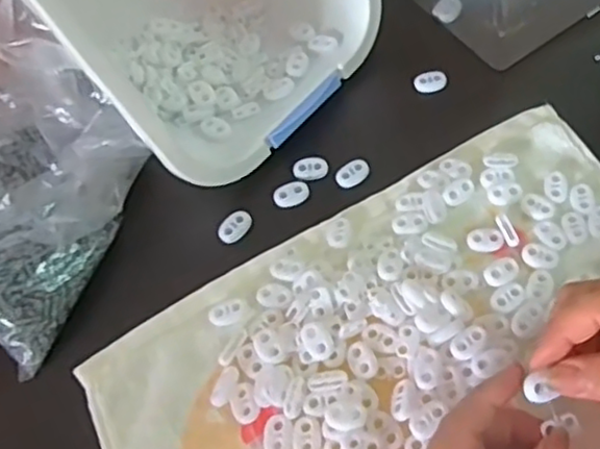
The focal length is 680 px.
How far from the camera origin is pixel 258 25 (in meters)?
0.530

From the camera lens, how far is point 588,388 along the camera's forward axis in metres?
0.292

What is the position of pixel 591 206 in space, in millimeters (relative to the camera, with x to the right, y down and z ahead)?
(180, -11, 394)

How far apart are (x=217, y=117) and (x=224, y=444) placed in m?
0.215

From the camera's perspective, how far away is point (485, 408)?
300mm

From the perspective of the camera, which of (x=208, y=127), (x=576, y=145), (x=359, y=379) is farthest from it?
(x=208, y=127)

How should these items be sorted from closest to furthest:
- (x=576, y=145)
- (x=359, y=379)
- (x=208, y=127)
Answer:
(x=359, y=379), (x=576, y=145), (x=208, y=127)

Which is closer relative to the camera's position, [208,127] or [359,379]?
[359,379]

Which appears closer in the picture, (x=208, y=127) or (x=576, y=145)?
(x=576, y=145)

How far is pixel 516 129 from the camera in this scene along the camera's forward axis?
17.32 inches

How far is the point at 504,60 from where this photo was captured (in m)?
0.472

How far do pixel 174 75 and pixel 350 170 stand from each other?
0.144 meters

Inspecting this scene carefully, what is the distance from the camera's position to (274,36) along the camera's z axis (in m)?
0.519

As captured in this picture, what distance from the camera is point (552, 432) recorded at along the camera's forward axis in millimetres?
304

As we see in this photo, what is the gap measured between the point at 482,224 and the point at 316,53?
17.7cm

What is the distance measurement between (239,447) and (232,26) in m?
0.306

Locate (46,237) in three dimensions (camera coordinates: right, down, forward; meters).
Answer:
(-0.140, 0.006, 0.429)

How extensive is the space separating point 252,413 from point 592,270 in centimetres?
20.9

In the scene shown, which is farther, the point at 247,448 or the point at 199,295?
the point at 199,295

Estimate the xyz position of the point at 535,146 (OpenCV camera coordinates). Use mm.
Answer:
(158, -52, 429)

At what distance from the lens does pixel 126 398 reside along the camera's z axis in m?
0.416

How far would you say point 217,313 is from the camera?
41.9cm

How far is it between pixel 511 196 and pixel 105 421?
0.881 ft
